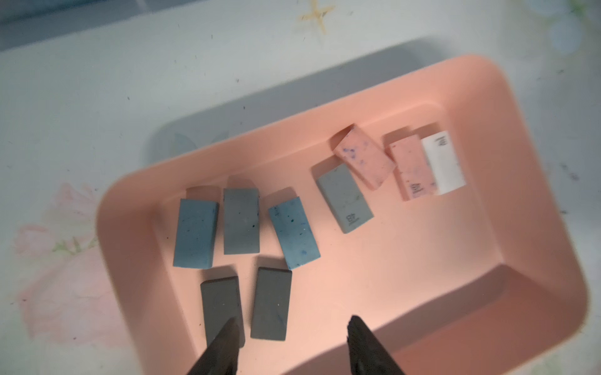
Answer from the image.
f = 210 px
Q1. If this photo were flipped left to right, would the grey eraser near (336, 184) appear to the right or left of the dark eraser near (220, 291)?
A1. Left

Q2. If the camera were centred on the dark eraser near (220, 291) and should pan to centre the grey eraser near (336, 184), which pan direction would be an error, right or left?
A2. Left

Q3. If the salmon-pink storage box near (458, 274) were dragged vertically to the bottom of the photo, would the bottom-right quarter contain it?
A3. Yes

